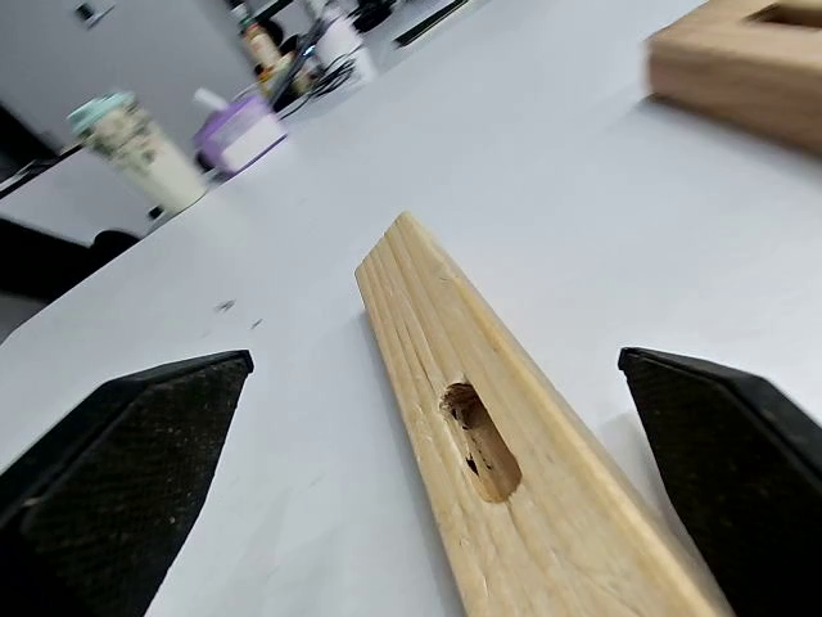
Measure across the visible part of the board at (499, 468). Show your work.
Physical span ≈ 4.1 cm
Edge pixels: (436, 520), (571, 409)
Span in pixels = √((571 - 436)² + (520 - 409)²) = 175 px
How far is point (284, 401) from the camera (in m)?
0.181
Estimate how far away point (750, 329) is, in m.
0.109
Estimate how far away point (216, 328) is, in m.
0.261
